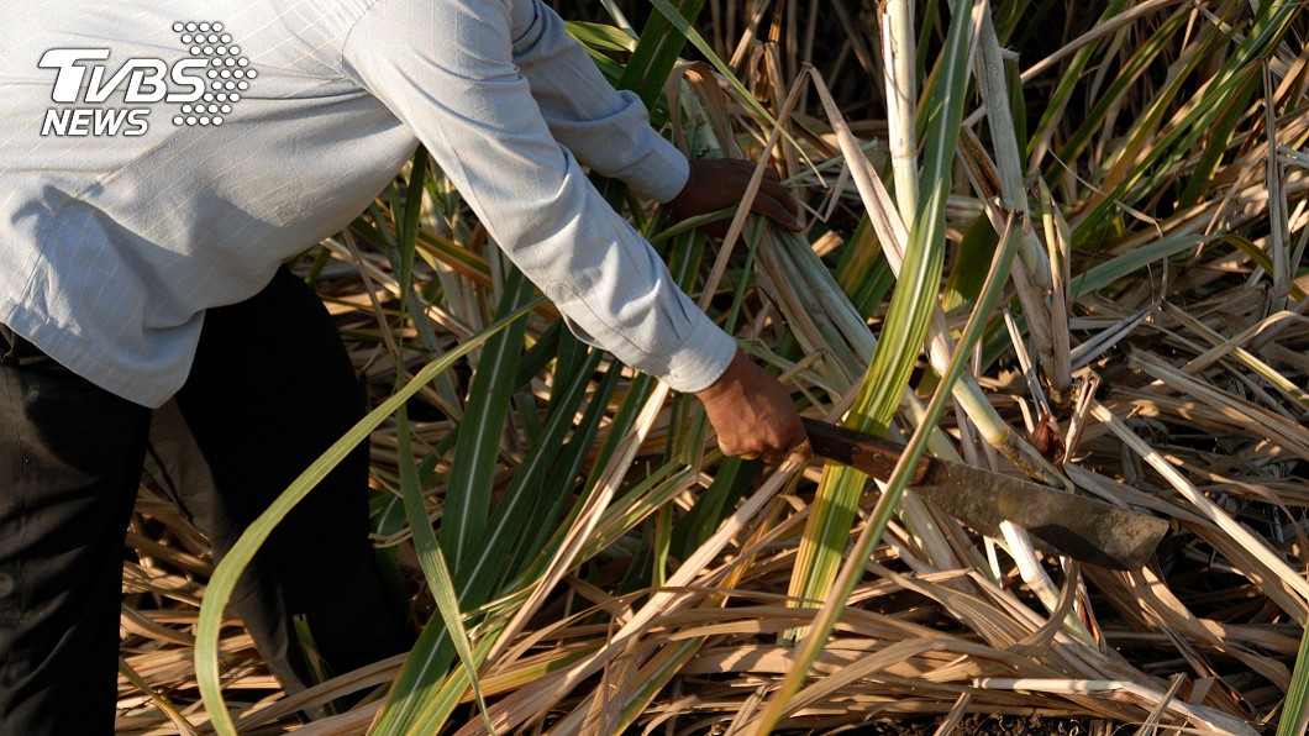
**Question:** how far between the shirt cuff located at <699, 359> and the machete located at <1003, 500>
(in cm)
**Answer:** About 47.4 cm.

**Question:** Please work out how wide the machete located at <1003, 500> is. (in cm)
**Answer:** About 7.8 cm.

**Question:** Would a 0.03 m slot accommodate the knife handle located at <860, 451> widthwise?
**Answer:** No.

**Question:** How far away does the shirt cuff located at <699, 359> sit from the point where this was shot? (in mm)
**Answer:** About 2236 mm.

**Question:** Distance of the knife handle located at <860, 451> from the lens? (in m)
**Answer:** About 2.331 m.

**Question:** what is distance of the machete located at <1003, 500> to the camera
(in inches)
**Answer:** About 93.6 in.

